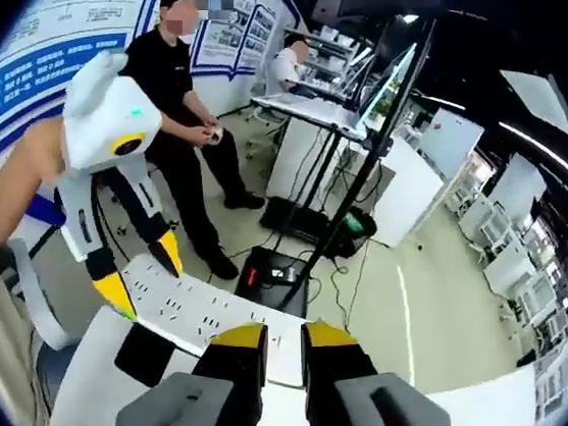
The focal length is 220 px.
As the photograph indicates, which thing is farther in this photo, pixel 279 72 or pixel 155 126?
pixel 279 72

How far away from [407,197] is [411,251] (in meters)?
0.697

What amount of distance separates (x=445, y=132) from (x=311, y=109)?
6.512 ft

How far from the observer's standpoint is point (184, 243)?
1.145 meters

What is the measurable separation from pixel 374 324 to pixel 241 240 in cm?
97.8

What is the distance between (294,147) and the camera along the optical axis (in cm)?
141.9

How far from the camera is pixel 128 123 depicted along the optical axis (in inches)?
3.95

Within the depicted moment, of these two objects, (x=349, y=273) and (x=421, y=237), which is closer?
(x=349, y=273)

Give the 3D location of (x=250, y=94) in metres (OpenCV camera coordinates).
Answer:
(-0.607, -2.177, 3.461)

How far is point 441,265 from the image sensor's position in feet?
5.875

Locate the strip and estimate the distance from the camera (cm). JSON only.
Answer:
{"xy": [203, 314], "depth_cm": 18.3}

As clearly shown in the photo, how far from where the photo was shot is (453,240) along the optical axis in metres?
2.419

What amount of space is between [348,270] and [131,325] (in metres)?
1.367

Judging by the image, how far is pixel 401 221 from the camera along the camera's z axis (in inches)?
60.25

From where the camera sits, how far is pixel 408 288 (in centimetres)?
138.7

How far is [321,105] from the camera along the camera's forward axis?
0.591m

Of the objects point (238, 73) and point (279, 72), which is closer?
point (279, 72)

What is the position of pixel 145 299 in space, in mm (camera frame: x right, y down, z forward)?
(-139, 83, 169)
